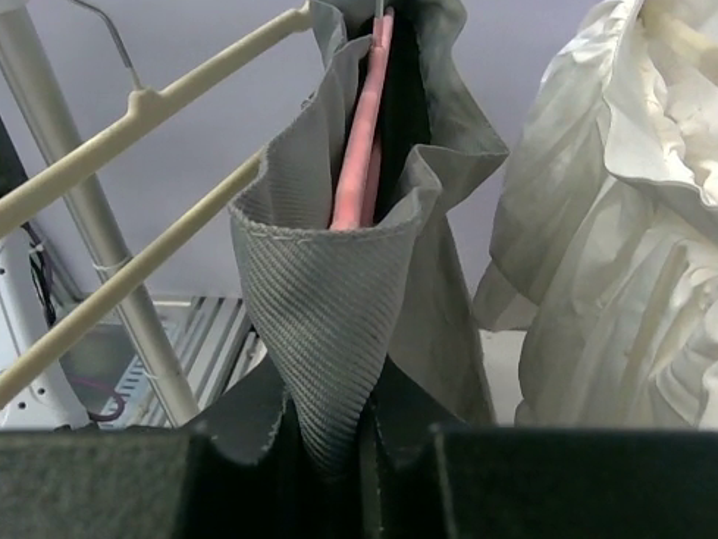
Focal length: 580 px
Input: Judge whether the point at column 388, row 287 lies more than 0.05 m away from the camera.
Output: yes
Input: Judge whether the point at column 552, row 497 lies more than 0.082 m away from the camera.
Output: no
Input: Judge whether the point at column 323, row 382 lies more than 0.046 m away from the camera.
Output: yes
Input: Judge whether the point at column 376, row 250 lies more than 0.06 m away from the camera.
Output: yes
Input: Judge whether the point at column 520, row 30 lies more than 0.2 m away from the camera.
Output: yes
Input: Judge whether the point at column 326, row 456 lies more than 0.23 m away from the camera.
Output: no
